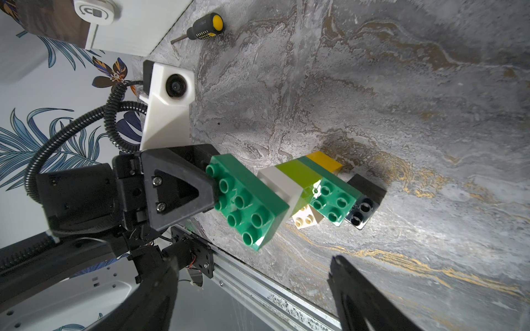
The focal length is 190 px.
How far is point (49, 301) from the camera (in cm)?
28.7
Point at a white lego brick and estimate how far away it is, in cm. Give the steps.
Location: (288, 190)
Opposite edges: (271, 166), (294, 207)
Span in the image = √((294 - 271)² + (207 - 166)²) = 47 px
Actual span ≈ 3.5 cm
Depth = focal length · actual span / span in the image = 190 · 3.5 / 47 = 14.1 cm
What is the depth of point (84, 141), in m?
0.555
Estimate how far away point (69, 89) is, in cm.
54.0
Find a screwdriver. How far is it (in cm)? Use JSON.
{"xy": [208, 25], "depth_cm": 28.3}
